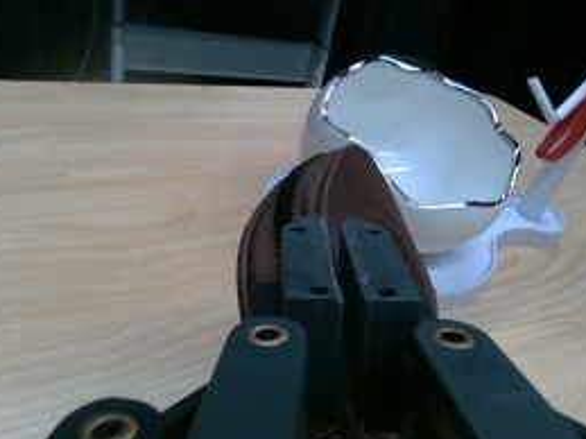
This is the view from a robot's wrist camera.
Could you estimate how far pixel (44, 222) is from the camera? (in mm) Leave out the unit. 294
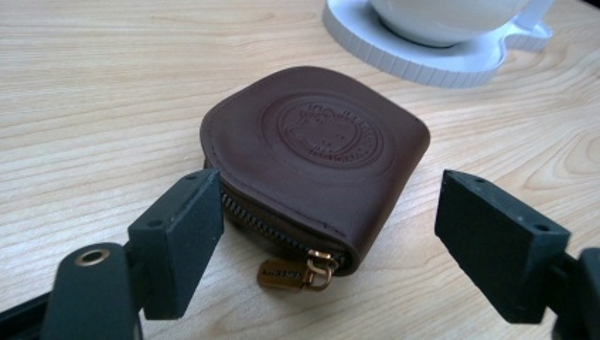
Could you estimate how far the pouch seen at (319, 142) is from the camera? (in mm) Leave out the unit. 133
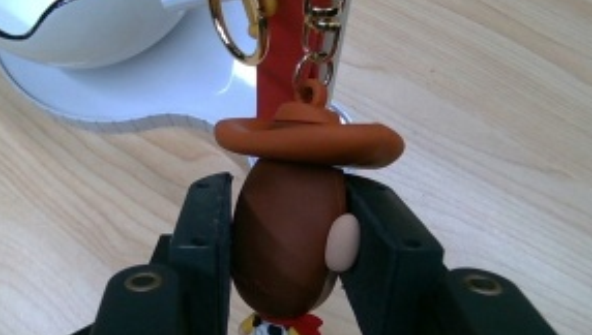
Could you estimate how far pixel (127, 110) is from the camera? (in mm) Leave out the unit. 241
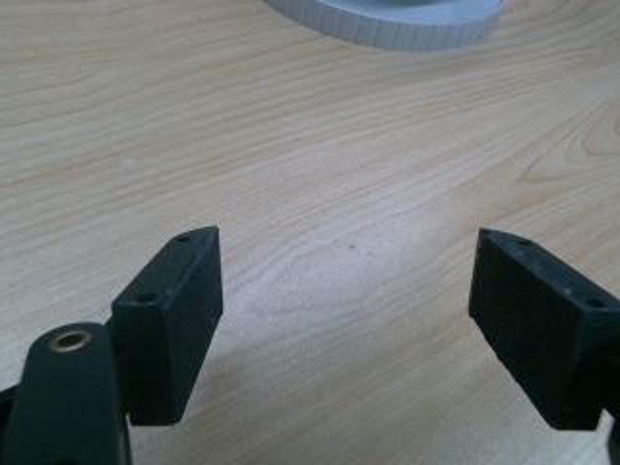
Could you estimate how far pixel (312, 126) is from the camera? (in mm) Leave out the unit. 180
